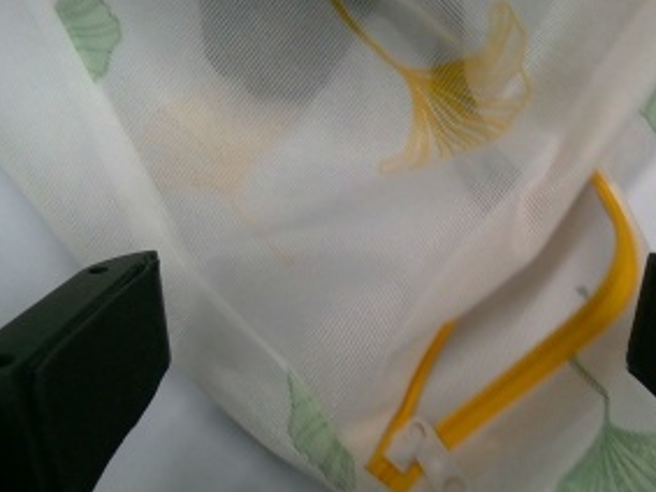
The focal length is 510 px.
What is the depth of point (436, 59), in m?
0.123
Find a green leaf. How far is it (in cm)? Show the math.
Pixel: (316, 442)
Edges: (289, 400), (346, 487)
Span in the image = √((346 − 289)² + (487 − 400)²) = 104 px
Real span ≈ 2.1 cm
Depth = focal length × real span / span in the image = 510 × 2.1 / 104 = 10.3 cm
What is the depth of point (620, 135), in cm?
13.0
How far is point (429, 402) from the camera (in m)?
0.105
